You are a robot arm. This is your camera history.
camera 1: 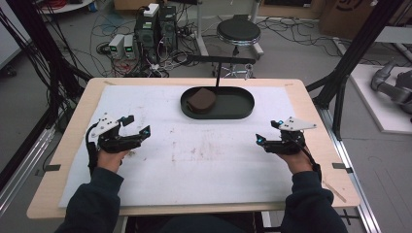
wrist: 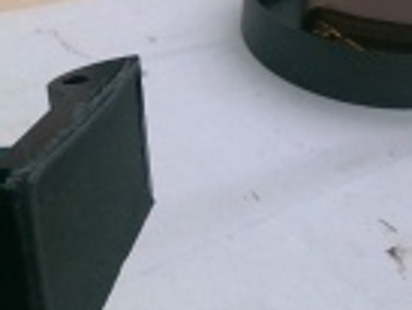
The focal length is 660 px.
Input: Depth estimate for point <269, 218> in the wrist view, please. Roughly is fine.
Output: About 0.25 meters
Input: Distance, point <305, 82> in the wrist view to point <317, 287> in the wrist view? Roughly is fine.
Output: About 0.12 meters
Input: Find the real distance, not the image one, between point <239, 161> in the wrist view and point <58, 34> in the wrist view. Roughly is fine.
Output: About 0.14 meters
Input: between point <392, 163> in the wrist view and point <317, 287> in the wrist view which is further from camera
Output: Point <392, 163> in the wrist view
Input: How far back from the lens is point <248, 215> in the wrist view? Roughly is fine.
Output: About 0.25 meters
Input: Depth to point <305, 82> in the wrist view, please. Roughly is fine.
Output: About 0.31 meters
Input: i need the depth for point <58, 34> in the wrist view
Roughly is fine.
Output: About 0.36 meters
